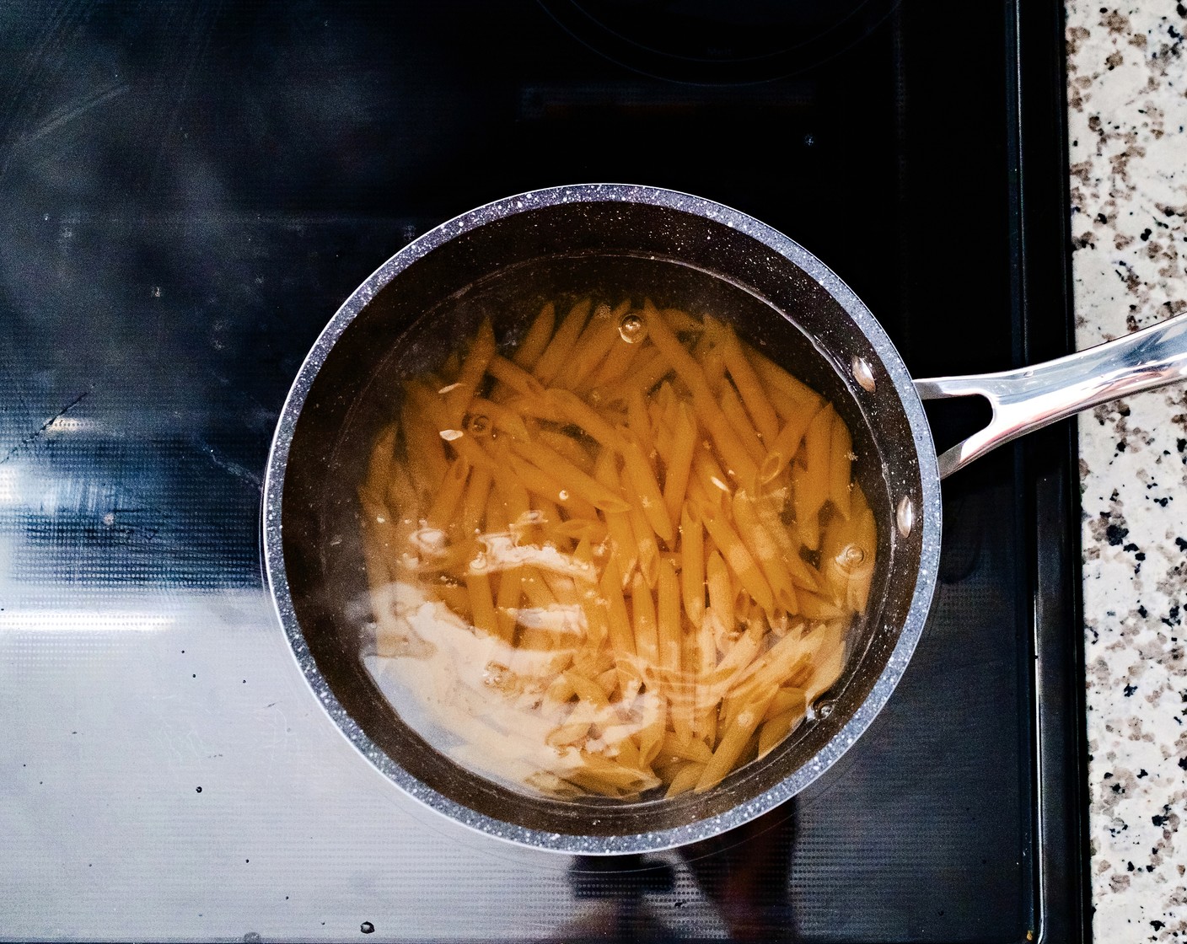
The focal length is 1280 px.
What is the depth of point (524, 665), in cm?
39.3
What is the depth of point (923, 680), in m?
0.413
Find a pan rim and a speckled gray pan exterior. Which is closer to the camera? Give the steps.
Pan rim: at (922, 522), depth ≈ 37.0 cm
Speckled gray pan exterior: at (511, 293), depth ≈ 41.0 cm
Compare the depths: 37.0 < 41.0
Closer to the camera: pan rim
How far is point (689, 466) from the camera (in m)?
0.396
